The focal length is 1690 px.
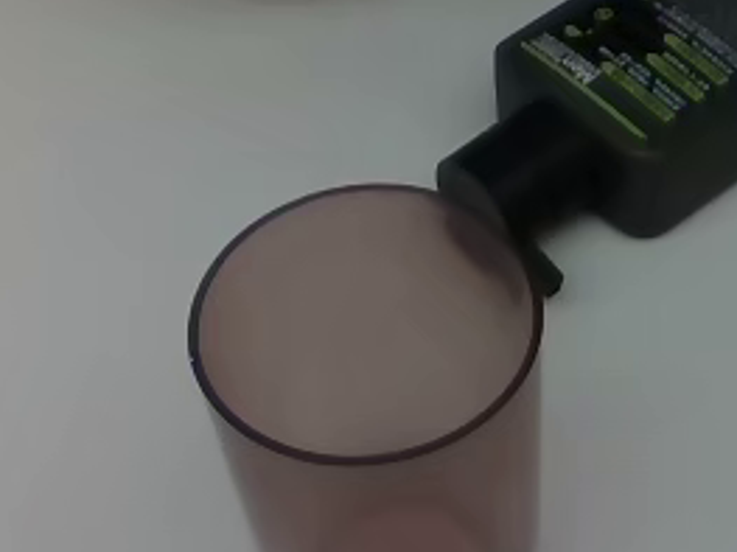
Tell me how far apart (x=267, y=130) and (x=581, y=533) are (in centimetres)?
16.5

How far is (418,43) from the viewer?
1.727 feet

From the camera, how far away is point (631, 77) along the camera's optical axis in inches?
17.75

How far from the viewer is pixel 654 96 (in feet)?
1.463

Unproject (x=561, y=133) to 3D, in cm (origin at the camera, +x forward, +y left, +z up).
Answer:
(45.1, -5.1, 3.8)

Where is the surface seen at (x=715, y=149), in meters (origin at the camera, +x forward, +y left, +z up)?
(0.452, -0.093, 0.034)

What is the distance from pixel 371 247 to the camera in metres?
0.365

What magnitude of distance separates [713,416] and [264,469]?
14.7cm

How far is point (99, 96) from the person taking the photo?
1.714 ft

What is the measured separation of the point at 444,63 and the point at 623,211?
0.090m

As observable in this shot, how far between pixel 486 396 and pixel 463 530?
0.105ft

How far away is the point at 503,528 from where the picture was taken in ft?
1.195

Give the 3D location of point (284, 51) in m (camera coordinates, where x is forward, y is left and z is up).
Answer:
(0.528, 0.025, 0.068)

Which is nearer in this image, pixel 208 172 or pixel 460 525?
pixel 460 525

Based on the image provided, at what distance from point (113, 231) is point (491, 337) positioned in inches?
6.40

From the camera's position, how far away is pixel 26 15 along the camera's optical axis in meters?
0.548

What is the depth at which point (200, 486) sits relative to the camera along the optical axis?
0.430 metres

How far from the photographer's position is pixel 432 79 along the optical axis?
20.32 inches

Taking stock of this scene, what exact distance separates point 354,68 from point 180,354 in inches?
4.50
